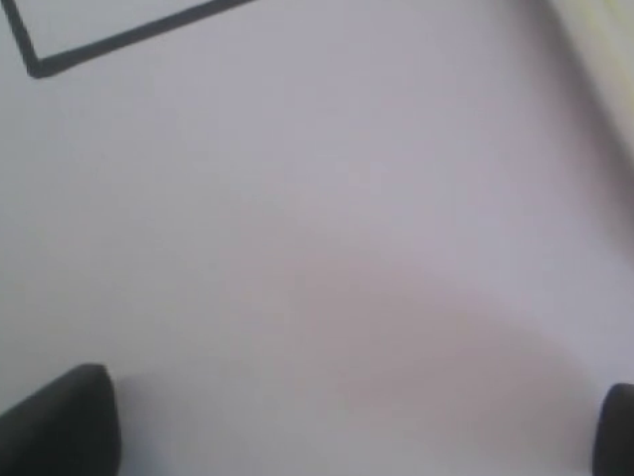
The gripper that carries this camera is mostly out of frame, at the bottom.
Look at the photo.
How far is the drawn square at x=127, y=39 from the fingertips, broken down into sideways, up-down and forward-back? Give it in m. Positive means right and down and forward.
(-0.048, -0.071, 0.043)

